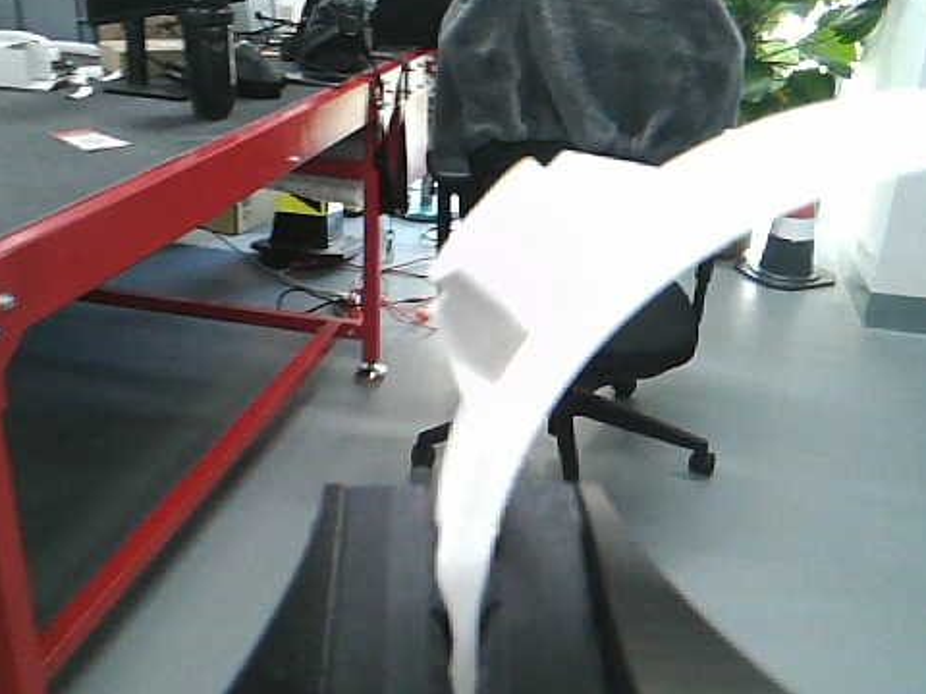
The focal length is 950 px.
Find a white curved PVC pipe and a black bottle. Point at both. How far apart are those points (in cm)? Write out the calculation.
White curved PVC pipe: at (653, 218), depth ≈ 9.1 cm
Black bottle: at (211, 56), depth ≈ 160.1 cm
Offset across the image ≈ 58.2 cm
Depth offset = 160.1 - 9.1 = 151.0 cm
Distance = √(offset across the image² + depth offset²) = √(58.2² + 151.0²) = 161.8 cm
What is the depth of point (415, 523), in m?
0.097
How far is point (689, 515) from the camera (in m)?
2.047
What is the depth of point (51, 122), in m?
1.397
